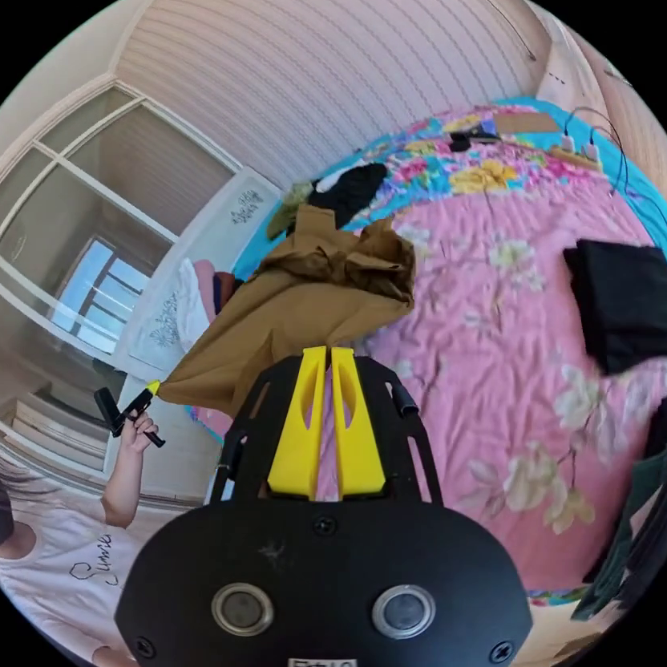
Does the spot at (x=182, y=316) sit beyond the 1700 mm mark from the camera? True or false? false
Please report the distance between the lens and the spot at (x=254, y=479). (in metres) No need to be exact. 0.06 m
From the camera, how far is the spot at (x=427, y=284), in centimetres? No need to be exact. 45 cm
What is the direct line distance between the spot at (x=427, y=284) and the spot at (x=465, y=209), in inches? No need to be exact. 11 in
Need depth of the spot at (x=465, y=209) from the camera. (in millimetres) 487 mm
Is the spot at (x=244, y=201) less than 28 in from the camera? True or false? false
